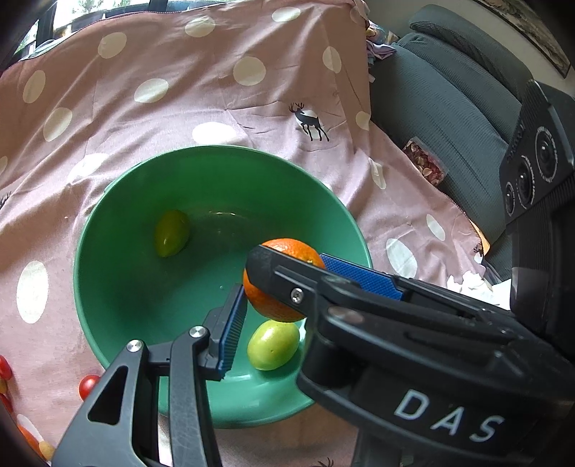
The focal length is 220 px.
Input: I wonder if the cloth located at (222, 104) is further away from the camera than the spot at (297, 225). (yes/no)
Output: yes
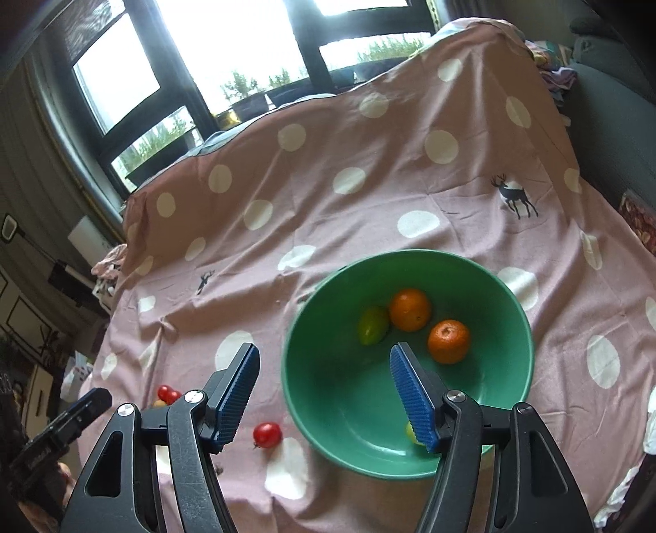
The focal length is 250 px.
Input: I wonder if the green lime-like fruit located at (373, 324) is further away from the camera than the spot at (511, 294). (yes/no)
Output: yes
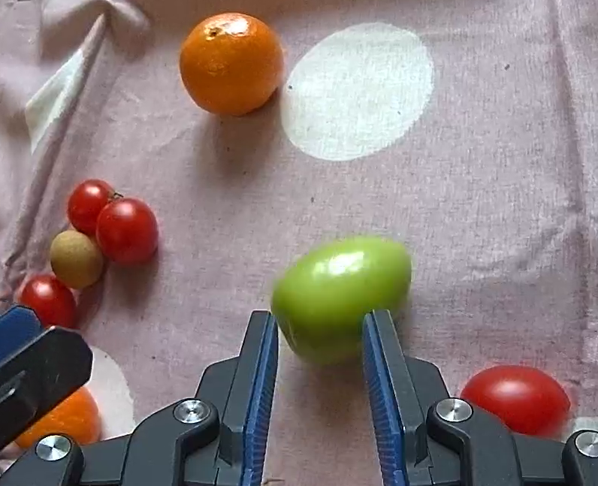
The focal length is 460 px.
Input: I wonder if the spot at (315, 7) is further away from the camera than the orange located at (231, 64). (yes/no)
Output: yes
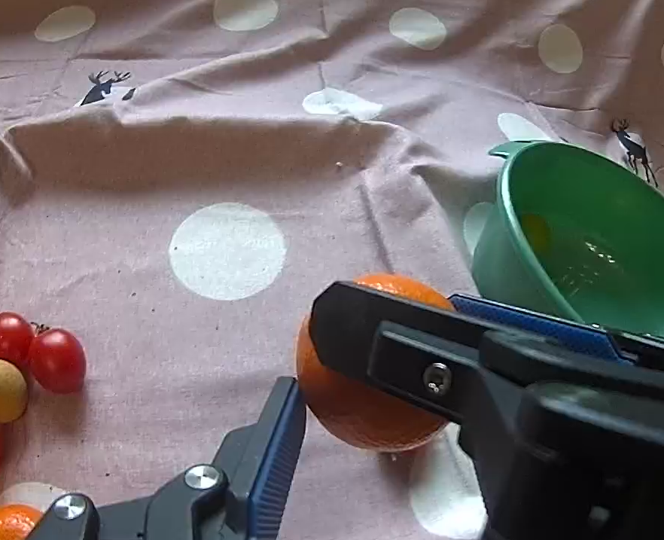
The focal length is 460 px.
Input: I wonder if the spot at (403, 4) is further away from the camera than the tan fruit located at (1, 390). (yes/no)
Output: yes
